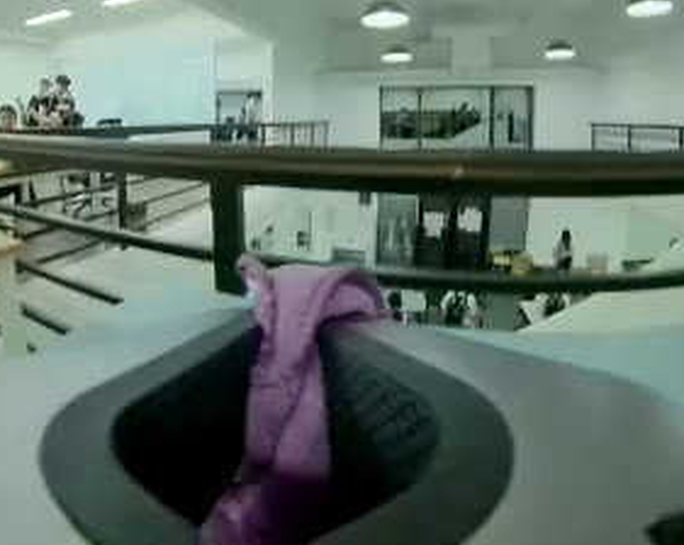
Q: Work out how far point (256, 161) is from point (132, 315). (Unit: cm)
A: 36.2 cm
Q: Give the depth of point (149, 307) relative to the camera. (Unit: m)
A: 0.643 m
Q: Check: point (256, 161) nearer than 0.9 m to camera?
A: Yes
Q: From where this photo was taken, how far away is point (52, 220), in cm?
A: 84.6 cm
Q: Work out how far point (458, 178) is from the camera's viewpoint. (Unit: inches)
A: 24.4 in
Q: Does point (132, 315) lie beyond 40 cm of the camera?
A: Yes
